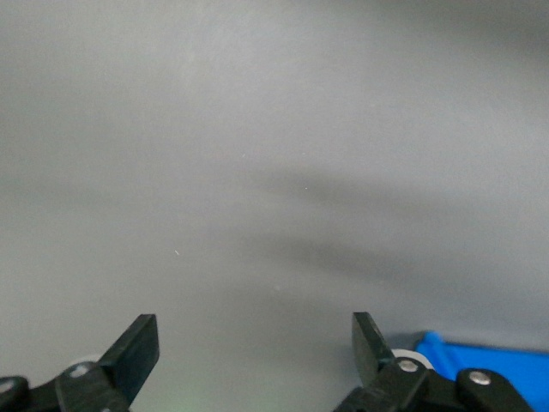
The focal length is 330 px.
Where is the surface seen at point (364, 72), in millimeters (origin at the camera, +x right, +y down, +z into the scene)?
(107, -169, 408)

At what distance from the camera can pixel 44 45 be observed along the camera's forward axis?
1.329 ft

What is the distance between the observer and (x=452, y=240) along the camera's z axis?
18.68 inches

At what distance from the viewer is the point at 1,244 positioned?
19.27 inches

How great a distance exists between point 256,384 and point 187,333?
14.9 cm

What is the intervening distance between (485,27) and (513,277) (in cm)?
34.9

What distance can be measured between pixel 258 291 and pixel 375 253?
18.2cm

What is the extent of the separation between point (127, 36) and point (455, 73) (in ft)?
1.327

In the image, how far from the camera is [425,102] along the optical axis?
16.43 inches

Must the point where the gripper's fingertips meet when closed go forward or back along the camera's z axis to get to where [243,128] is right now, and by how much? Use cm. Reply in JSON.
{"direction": "forward", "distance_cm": 26.9}

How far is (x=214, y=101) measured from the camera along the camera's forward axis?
0.424m

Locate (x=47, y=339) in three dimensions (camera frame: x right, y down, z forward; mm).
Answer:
(-376, 212, 539)

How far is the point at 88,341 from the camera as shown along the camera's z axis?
1.766 ft

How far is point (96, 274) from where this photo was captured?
19.74 inches

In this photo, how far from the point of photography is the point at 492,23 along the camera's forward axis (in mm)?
389

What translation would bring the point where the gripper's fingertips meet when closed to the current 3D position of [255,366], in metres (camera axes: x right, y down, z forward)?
(-0.026, 0.198, 0.383)

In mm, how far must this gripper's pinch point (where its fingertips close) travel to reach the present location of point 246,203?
310

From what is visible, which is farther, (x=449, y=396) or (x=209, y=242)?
(x=209, y=242)

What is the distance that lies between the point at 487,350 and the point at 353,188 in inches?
13.88

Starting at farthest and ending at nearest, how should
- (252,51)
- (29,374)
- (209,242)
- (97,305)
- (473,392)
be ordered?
(29,374), (97,305), (209,242), (252,51), (473,392)

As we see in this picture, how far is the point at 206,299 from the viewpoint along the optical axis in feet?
1.675

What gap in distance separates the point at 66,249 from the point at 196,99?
0.975 ft

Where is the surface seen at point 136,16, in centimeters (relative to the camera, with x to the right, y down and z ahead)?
(-16.7, -23.0, 39.3)

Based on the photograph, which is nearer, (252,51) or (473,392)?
(473,392)

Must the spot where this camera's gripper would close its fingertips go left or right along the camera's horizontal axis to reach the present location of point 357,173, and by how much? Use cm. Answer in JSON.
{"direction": "right", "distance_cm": 11.8}

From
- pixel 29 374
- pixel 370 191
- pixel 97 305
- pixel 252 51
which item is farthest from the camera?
pixel 29 374

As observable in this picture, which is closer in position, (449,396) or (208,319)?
(449,396)
